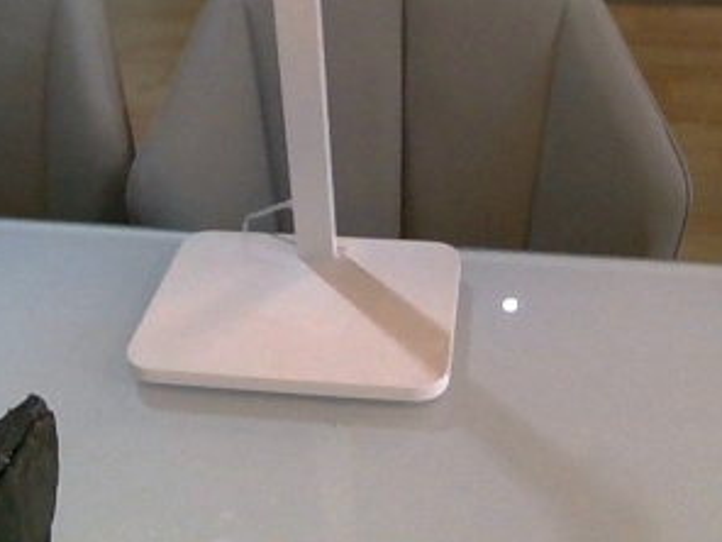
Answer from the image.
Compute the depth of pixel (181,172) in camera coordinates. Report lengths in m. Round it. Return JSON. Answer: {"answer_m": 0.88}
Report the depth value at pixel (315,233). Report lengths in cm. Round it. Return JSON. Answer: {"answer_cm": 73}
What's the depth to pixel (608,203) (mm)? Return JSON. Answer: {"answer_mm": 881}
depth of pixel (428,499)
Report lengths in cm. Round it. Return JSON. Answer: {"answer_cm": 59}
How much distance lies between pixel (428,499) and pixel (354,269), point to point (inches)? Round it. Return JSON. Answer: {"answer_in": 8}
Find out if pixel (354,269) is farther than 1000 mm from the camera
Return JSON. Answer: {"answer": false}
